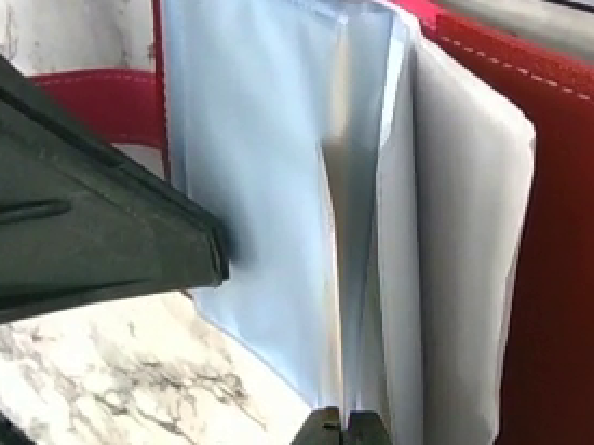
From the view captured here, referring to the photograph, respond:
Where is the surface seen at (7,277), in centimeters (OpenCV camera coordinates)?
(-6.8, 1.3, 20.6)

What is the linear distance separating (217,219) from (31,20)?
129mm

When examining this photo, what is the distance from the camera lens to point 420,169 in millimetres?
146

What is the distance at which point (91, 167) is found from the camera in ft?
0.64

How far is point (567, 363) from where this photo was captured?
0.14m

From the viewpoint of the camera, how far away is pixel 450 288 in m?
0.14

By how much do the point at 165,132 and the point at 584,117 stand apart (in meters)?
0.13

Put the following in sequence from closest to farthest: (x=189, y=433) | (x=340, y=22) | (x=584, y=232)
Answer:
1. (x=584, y=232)
2. (x=340, y=22)
3. (x=189, y=433)

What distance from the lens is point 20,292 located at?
208 mm

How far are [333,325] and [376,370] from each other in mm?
25

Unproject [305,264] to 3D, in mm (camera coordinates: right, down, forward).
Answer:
(2, 9, 184)

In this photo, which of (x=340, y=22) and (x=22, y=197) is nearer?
(x=340, y=22)

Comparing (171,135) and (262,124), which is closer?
(262,124)

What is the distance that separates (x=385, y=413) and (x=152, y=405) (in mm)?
180

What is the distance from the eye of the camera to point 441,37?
0.14 m

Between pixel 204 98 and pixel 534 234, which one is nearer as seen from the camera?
pixel 534 234

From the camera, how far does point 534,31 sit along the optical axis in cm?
13.9

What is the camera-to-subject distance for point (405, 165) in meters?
0.14

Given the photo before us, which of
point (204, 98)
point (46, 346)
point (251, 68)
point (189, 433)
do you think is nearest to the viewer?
point (251, 68)

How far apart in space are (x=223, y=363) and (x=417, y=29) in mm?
140

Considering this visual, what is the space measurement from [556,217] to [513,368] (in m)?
0.03

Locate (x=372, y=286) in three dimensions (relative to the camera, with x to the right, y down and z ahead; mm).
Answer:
(13, 11, 149)

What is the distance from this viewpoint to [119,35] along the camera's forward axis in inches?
9.88
